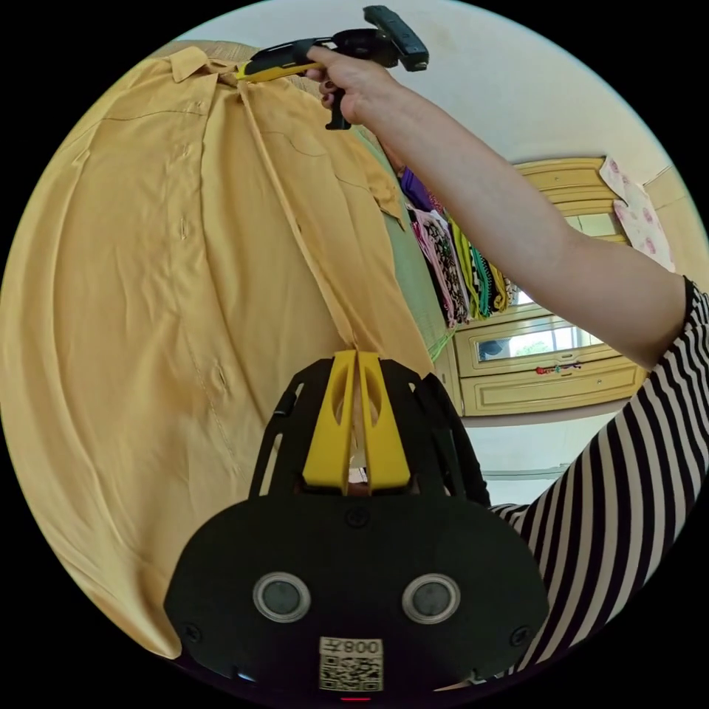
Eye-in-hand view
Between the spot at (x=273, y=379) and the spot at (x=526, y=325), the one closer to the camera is the spot at (x=273, y=379).
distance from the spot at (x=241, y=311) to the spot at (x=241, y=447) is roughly 4.6 inches
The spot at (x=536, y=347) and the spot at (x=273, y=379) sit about 80.9 inches from each other.
